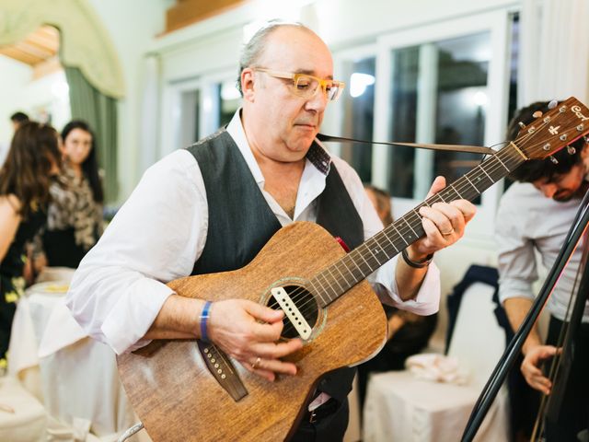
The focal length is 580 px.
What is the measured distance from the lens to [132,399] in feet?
4.13

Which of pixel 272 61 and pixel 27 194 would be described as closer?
pixel 272 61

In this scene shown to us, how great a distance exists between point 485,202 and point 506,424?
146 centimetres

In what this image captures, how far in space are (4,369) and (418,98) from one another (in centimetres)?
295

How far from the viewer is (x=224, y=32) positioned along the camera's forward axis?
18.8 feet

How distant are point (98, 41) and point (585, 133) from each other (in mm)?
6164

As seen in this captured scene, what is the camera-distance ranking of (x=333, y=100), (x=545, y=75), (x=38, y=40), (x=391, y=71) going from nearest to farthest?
(x=333, y=100)
(x=545, y=75)
(x=391, y=71)
(x=38, y=40)

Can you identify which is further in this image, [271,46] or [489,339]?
[489,339]

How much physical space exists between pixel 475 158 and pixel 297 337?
2877mm

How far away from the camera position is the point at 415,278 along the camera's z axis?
1.37 m

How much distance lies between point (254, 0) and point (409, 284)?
447 cm

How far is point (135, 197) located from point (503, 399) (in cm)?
180

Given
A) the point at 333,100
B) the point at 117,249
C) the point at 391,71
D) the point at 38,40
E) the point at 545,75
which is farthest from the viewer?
the point at 38,40

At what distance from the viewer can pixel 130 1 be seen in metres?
6.74

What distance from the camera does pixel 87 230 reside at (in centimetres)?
384

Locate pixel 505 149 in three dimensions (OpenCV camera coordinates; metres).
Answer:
(0.47, -0.16, 1.29)

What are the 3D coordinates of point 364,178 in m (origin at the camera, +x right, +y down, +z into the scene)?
(0.55, -0.33, 4.51)

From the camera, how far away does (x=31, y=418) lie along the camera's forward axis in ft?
7.38

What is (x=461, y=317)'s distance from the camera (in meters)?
3.00

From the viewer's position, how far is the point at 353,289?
50.8 inches

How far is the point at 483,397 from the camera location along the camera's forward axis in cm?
109

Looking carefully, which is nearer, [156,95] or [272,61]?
[272,61]

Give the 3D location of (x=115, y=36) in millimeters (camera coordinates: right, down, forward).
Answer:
(-2050, -2113, 6660)
